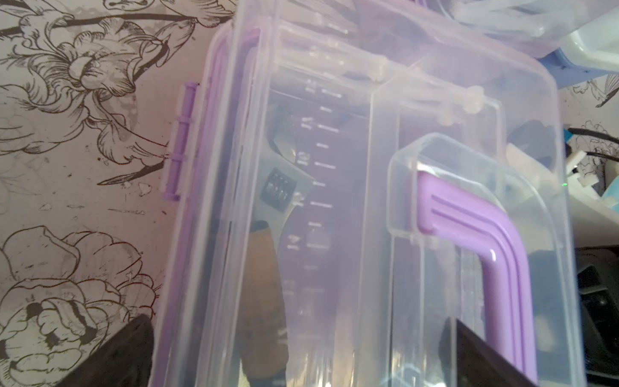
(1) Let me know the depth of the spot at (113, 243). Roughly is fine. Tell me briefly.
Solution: From the lens, the spot at (113, 243) is about 0.16 m away.
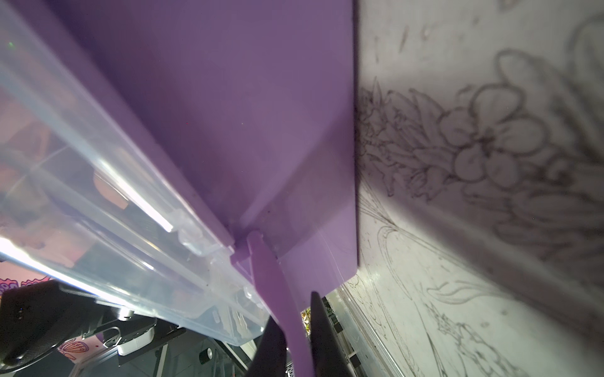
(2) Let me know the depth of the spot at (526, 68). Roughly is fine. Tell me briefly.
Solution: From the lens, the spot at (526, 68) is about 0.04 m away.
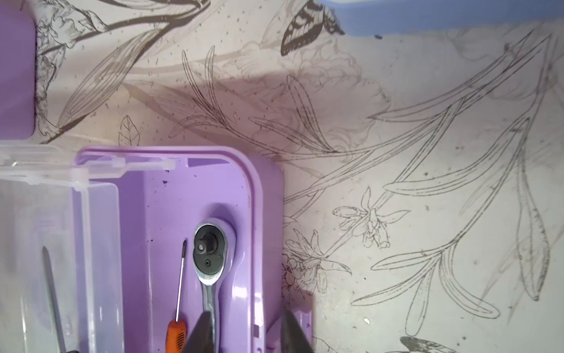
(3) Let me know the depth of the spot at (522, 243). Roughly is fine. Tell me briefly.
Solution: From the lens, the spot at (522, 243) is about 0.17 m away.
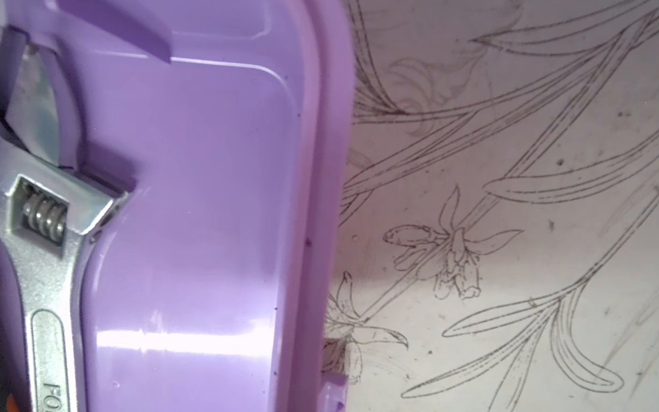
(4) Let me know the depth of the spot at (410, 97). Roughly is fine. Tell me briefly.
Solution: From the lens, the spot at (410, 97) is about 0.13 m away.
